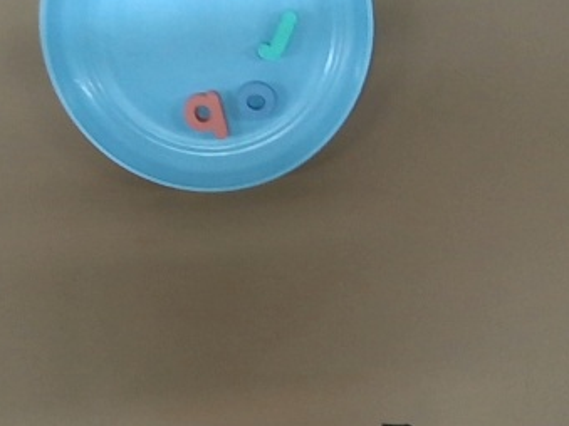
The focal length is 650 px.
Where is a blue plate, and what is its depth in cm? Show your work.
Pixel: (205, 0)
Opposite edges: (41, 22), (373, 22)
Size in the image = 373 - 41 = 332 px
Real size: about 19.6 cm
Depth = focal length * real size / size in the image = 650 * 19.6 / 332 = 38.4 cm
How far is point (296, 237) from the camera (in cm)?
46.2
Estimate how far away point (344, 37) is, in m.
0.398
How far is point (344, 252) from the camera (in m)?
0.466
